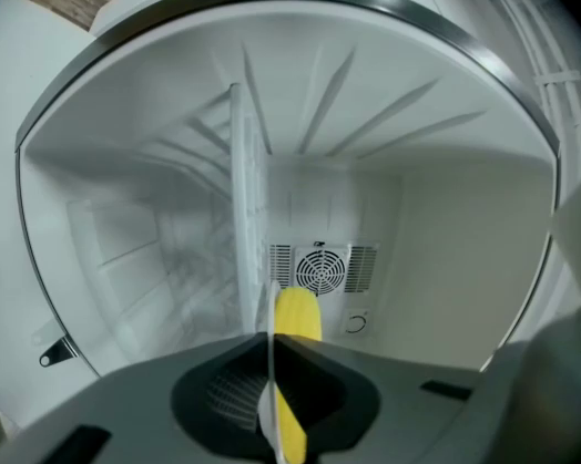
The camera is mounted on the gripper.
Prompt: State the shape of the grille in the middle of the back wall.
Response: The grille is round.

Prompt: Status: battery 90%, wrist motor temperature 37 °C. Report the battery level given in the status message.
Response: The battery level is 90%.

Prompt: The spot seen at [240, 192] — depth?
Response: 76 mm

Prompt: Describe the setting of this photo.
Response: Inside a white, ribbed compartment

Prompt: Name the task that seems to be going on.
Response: Handling a yellow object

